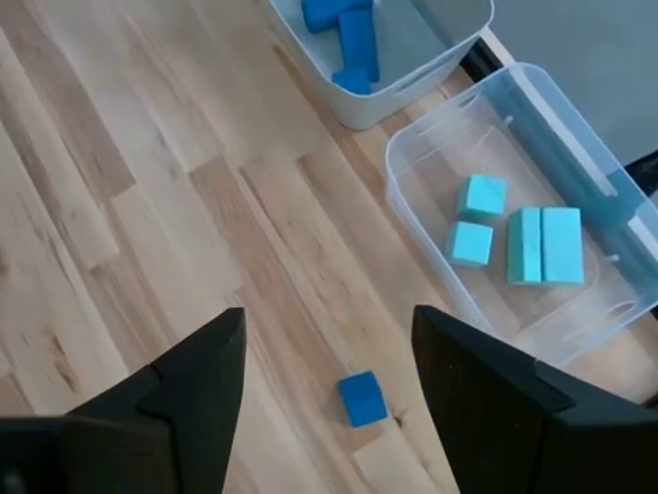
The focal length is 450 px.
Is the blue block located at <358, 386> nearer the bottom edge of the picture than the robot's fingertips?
yes
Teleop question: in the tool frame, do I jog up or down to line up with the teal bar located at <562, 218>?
down
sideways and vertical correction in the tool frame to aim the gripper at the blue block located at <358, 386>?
right 4.4 cm, then down 18.2 cm
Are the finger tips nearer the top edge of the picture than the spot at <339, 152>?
no
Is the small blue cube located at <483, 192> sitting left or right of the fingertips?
right
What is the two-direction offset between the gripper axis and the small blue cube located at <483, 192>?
right 14.6 cm, then down 3.0 cm
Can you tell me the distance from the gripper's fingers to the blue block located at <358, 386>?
28.2 cm
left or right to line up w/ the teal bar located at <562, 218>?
right
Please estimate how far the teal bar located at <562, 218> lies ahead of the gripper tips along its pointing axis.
24.7 cm
